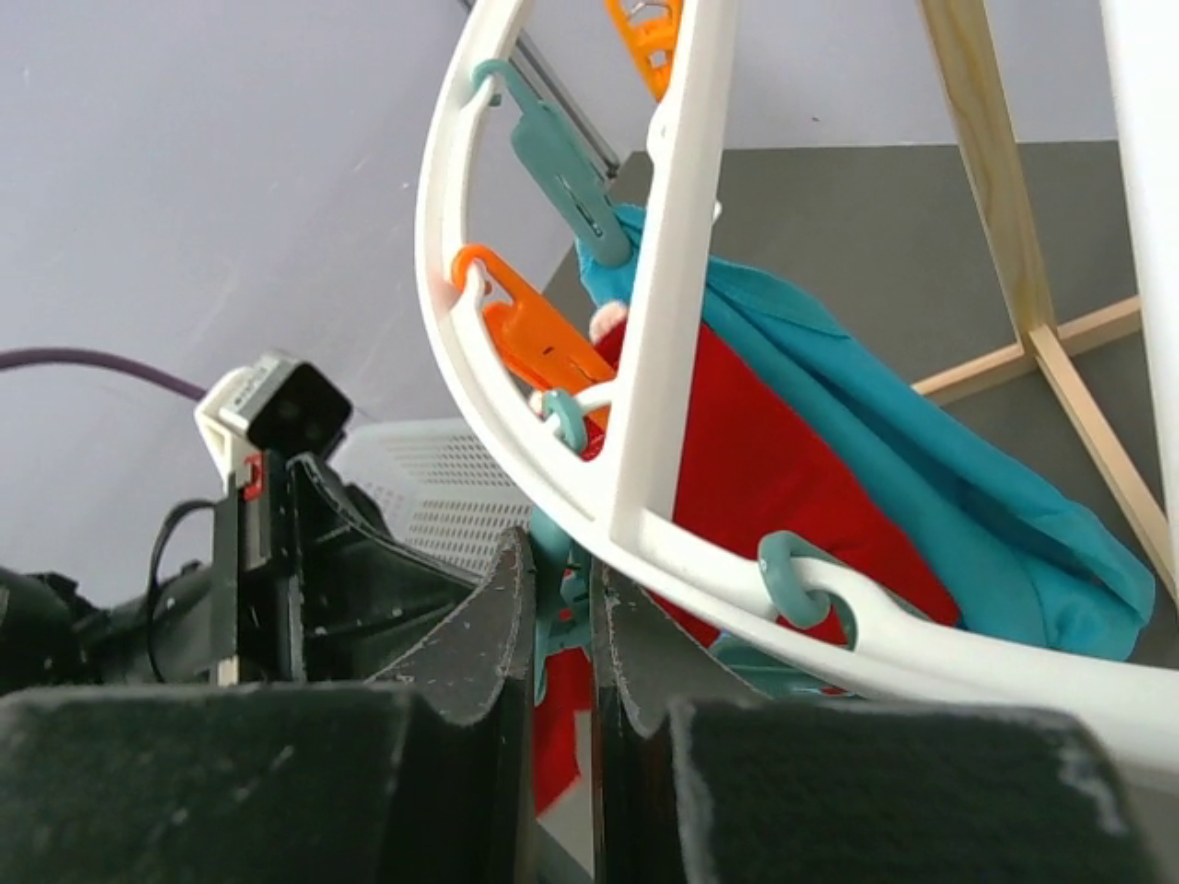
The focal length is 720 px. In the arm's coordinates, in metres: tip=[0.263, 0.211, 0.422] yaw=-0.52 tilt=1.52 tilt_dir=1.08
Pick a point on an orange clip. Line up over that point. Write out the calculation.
Orange clip: at (542, 348)
Spot straight below the gripper: (944, 821)
Offset right in the picture ≈ -0.008 m
Offset up in the picture ≈ 0.059 m
Picture right, in the arm's axes = (cos(yaw), sin(yaw)) = (cos(-0.52), sin(-0.52)) = (0.868, -0.497)
Picture up, in the arm's axes = (-sin(yaw), cos(yaw)) = (0.497, 0.868)
Move = offset right * picture right + offset up * picture up = -0.008 * (0.868, -0.497) + 0.059 * (0.497, 0.868) = (0.022, 0.055) m
Goal = tip + move = (0.263, 0.211) + (0.022, 0.055) = (0.285, 0.266) m
Length of the move = sqrt(0.022^2 + 0.055^2) = 0.059 m
Lined up to begin with (within 0.02 m)? 0.059 >= 0.02, so no
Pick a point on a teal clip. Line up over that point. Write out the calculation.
Teal clip: at (546, 146)
Spot straight below the gripper: (944, 821)
Offset right in the picture ≈ -0.003 m
Offset up in the picture ≈ 0.136 m
Picture right, in the arm's axes = (cos(yaw), sin(yaw)) = (cos(-0.52), sin(-0.52)) = (0.868, -0.497)
Picture up, in the arm's axes = (-sin(yaw), cos(yaw)) = (0.497, 0.868)
Move = offset right * picture right + offset up * picture up = -0.003 * (0.868, -0.497) + 0.136 * (0.497, 0.868) = (0.065, 0.120) m
Goal = tip + move = (0.263, 0.211) + (0.065, 0.120) = (0.328, 0.331) m
Length of the move = sqrt(0.065^2 + 0.120^2) = 0.136 m
Lined up to begin with (within 0.02 m)? 0.136 >= 0.02, so no
